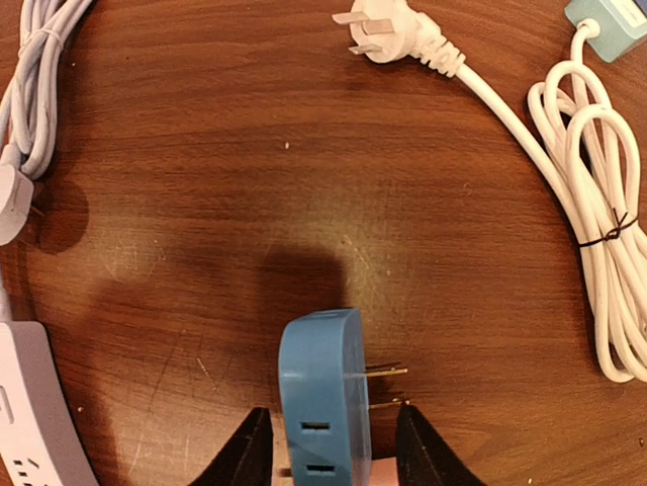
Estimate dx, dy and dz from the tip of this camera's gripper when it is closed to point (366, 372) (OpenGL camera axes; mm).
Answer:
(14, 2, -39)

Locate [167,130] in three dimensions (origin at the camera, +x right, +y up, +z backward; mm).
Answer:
(-75, 52, -143)

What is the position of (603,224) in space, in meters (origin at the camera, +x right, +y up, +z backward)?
(0.127, 0.008, -0.124)

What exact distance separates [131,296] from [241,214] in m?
0.06

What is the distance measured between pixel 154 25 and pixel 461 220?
0.633 feet

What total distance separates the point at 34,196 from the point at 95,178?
45mm

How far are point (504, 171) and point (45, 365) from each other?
0.24 meters

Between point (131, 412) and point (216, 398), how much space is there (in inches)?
1.77

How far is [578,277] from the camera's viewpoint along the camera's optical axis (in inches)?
5.46

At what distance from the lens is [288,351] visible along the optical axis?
3.37 inches

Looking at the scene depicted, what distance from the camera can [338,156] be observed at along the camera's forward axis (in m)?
0.14

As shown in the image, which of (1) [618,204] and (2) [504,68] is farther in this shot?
(2) [504,68]

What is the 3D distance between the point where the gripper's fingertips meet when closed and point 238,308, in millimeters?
63

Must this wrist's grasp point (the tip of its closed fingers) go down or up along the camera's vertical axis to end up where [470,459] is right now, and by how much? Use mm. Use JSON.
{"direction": "down", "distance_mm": 46}

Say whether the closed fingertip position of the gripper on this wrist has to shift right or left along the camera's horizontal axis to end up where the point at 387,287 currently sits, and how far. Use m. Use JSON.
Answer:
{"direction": "right", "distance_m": 0.022}

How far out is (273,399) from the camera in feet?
0.42

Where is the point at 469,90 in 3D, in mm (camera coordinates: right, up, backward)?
(70, 74, -149)

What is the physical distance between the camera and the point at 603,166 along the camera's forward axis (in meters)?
0.13

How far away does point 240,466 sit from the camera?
6.1cm

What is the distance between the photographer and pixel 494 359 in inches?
5.24

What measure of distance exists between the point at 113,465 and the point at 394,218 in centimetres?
18.1

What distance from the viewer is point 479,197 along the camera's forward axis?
0.14 m

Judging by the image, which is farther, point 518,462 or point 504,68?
point 504,68

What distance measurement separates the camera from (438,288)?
137 millimetres

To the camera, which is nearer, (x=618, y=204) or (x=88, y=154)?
(x=618, y=204)
